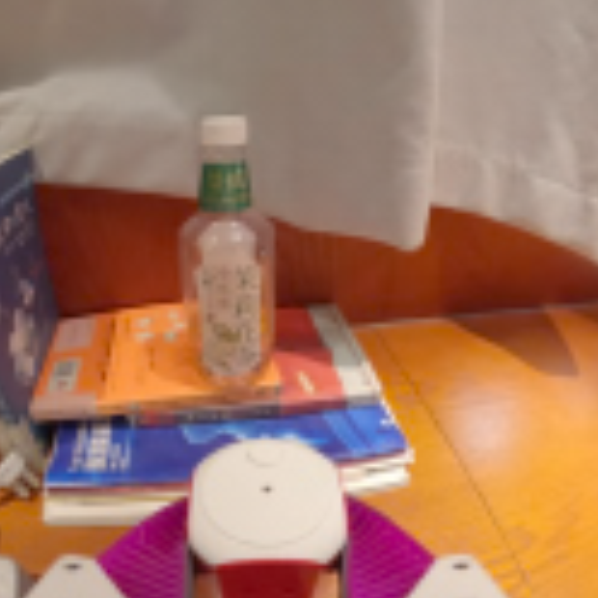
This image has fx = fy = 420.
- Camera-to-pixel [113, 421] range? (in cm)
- 32.0 cm.
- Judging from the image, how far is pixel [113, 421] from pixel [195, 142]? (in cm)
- 25.5 cm.
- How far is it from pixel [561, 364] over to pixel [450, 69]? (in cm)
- 37.9 cm.
